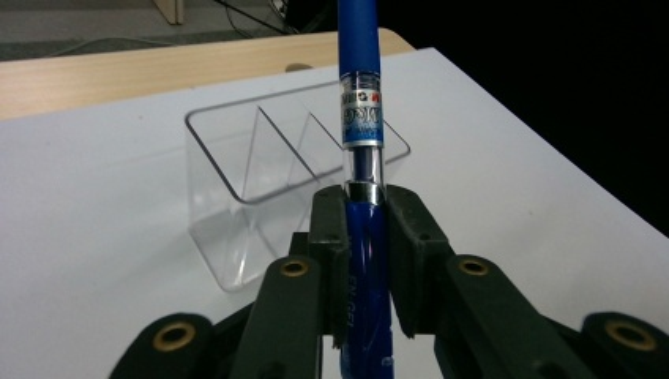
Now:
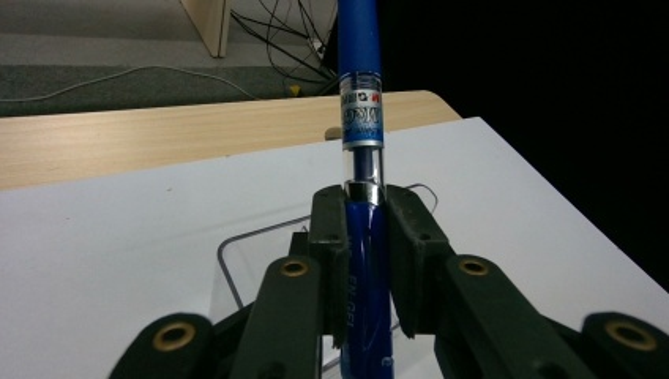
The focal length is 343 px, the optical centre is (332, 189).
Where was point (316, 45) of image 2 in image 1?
[277, 4]
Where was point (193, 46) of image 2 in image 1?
[148, 14]
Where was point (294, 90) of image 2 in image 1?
hidden
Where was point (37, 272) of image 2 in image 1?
[29, 186]
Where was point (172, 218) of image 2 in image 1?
[147, 140]
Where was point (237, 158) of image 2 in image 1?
[202, 89]
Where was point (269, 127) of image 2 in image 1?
[230, 65]
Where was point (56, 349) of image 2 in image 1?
[59, 242]
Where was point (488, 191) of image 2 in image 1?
[441, 110]
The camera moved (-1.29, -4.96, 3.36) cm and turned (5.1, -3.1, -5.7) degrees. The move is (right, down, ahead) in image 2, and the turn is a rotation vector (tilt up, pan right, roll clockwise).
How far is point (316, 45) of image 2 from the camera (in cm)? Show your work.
In image 1: (277, 4)
Lens distortion: small
With the camera's turn undone = (277, 4) rotated by (-5.1, 3.1, 5.7) degrees = (314, 39)
Shift in y = 39 − 45 = -6 px, too small to triangulate
Estimated depth ≈ 193.1 cm
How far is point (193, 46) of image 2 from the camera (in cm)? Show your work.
In image 1: (148, 14)
Lens distortion: small
With the camera's turn undone = (148, 14) rotated by (-5.1, 3.1, 5.7) degrees = (194, 40)
Shift in y = 40 − 46 = -6 px, too small to triangulate
Estimated depth ≈ 159.8 cm
